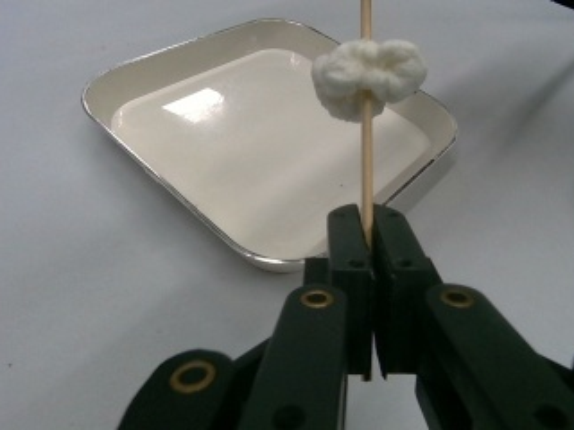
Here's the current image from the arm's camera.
From where this photo was taken, how far away is point (555, 382)? (in inches) Just the number.
1.9
How far apart are point (451, 81) and the shallow tray at (164, 88) in real space, point to point? (in inches) Just the number.
7.7
Quick check: how far is point (553, 212) from point (406, 149)? (in inches) Just the number.
3.4
From where the camera stands, is point (451, 81) or point (553, 212) closer?
point (553, 212)
ok so point (485, 273) and point (406, 149), which one is further away from the camera in this shot
point (406, 149)
Verify: point (119, 43) has smaller depth from the camera than point (205, 133).
nope
What distance is the shallow tray at (164, 88) from the camera at? (in inches) Just the number.
8.9
